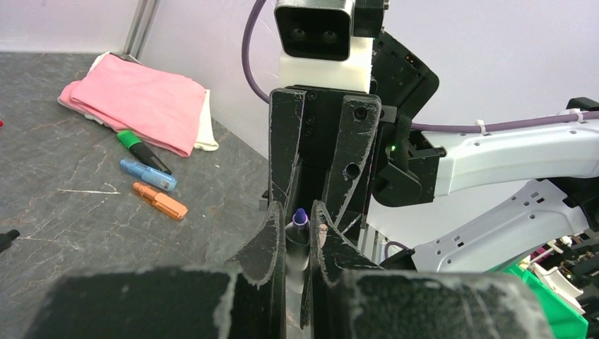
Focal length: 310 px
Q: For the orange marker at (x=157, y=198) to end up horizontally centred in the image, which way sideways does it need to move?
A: right
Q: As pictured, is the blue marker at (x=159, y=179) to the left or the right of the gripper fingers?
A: left
